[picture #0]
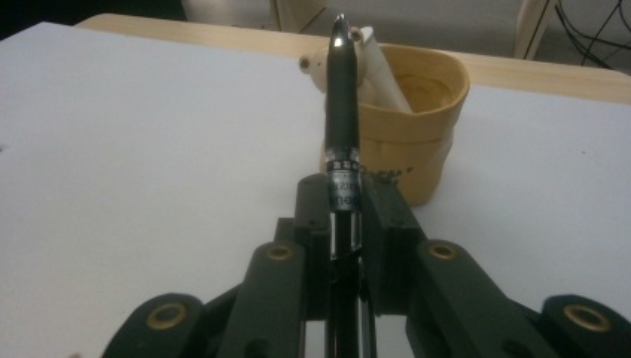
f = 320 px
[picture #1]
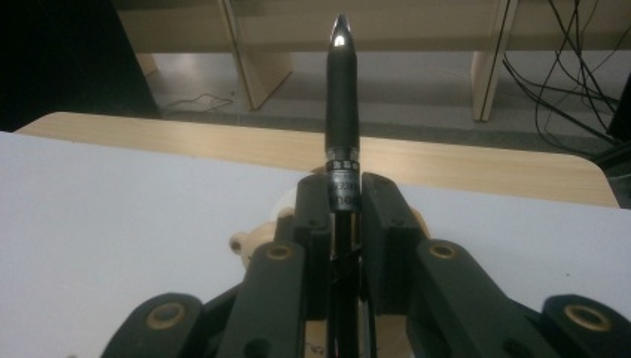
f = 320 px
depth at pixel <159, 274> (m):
0.25
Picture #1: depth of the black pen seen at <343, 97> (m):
0.11
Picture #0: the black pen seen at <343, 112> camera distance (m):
0.10
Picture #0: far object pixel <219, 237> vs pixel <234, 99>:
pixel <234, 99>
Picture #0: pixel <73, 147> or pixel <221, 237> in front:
pixel <221, 237>
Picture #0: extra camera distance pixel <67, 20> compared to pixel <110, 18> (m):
0.51
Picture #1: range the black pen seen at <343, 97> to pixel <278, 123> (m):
1.64
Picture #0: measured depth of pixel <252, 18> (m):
2.09
